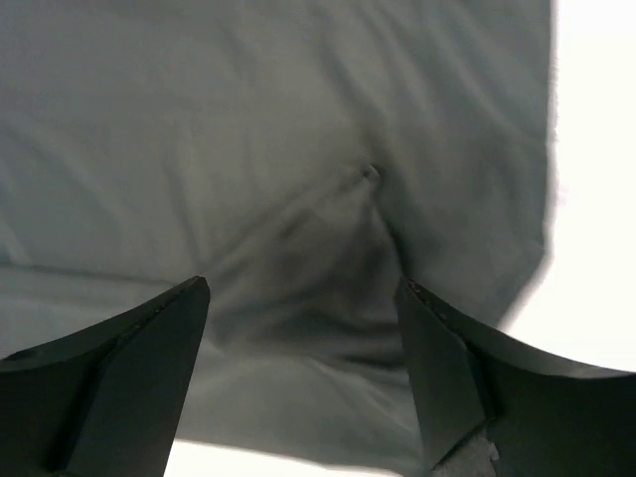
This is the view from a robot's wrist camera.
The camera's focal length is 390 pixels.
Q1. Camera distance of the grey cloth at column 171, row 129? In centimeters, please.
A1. Its depth is about 21.8 centimetres.

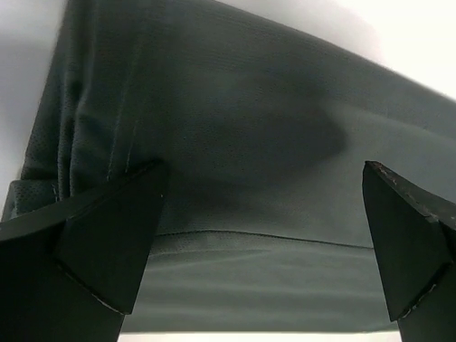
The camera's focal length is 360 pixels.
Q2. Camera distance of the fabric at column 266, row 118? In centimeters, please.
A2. Its depth is about 14.1 centimetres.

